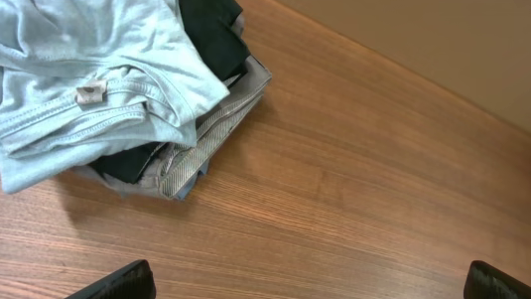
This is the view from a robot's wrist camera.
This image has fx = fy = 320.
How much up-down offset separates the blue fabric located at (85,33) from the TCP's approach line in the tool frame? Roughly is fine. up: 5 cm
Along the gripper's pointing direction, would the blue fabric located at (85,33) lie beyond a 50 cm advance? no
